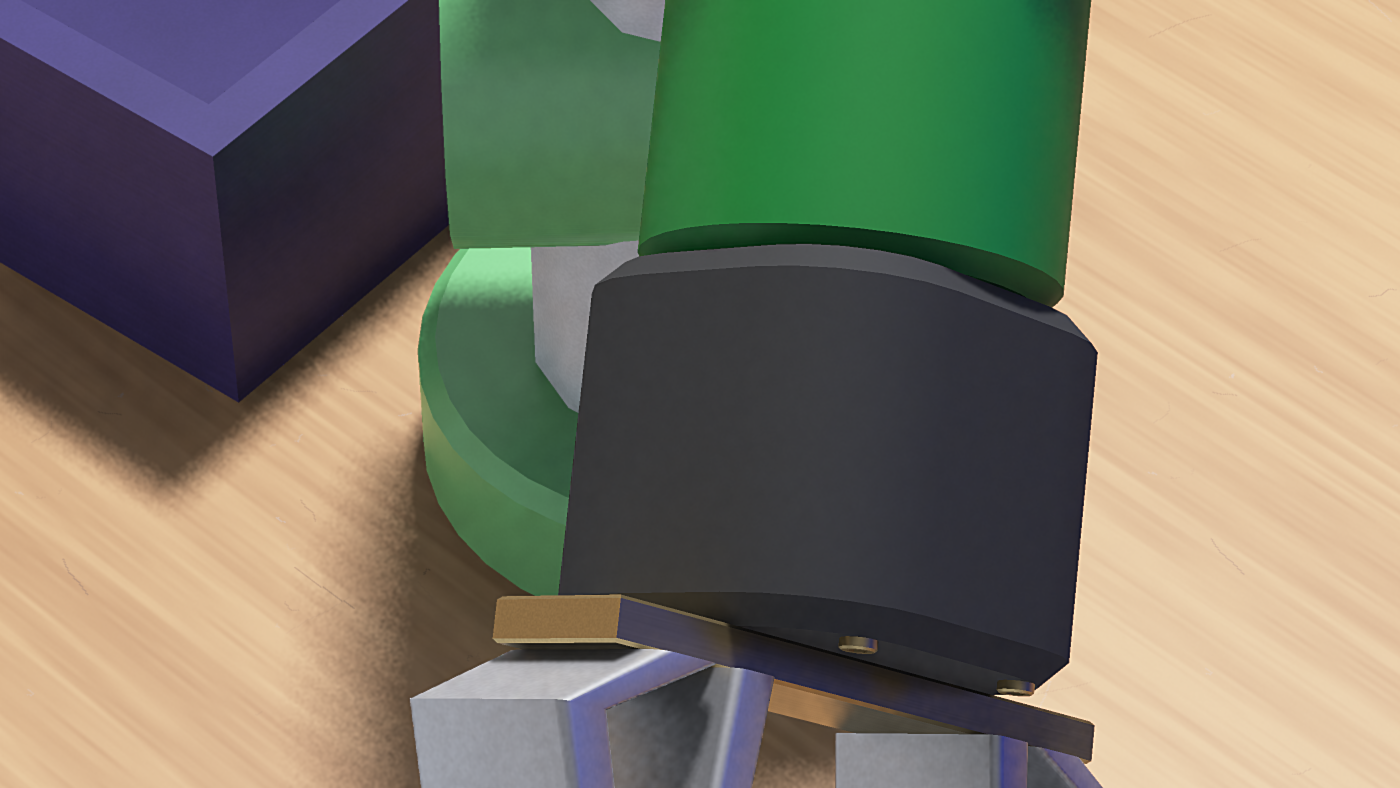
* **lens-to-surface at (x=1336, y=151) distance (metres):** 1.13
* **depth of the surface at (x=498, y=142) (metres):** 0.94
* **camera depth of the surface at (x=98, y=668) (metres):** 1.02
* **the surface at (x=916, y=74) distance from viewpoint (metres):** 0.62
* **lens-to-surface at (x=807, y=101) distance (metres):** 0.62
